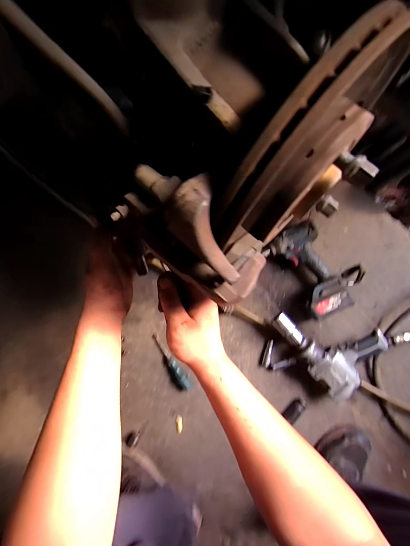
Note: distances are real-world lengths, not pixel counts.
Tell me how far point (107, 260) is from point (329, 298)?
1.715ft

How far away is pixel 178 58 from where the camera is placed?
17.9 centimetres

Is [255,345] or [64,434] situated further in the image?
[255,345]

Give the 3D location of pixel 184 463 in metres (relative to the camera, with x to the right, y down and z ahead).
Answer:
(-0.053, 0.493, 0.680)

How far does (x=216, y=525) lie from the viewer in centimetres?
68.4

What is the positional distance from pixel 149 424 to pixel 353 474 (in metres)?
0.501

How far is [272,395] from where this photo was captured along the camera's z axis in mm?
681

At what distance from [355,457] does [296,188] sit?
0.718 m

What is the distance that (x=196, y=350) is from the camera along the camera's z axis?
32.2cm

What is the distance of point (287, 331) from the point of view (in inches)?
25.03

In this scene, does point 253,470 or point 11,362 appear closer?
point 253,470

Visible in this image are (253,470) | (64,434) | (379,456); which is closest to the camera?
(64,434)

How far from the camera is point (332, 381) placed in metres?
0.626

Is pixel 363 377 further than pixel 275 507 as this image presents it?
Yes

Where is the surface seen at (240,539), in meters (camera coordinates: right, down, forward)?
(0.091, 0.684, 0.673)

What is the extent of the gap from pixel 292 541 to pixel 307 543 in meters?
0.017

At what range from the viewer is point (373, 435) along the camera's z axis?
2.256 feet

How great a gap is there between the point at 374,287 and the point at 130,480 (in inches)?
30.31

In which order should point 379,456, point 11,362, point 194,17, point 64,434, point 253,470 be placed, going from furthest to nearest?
point 11,362, point 379,456, point 253,470, point 64,434, point 194,17

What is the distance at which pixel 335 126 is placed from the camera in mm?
186

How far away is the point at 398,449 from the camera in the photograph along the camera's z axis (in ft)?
2.237

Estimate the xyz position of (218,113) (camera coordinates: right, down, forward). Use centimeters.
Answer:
(0.9, -11.1, 18.2)

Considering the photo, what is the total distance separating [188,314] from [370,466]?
2.375 feet
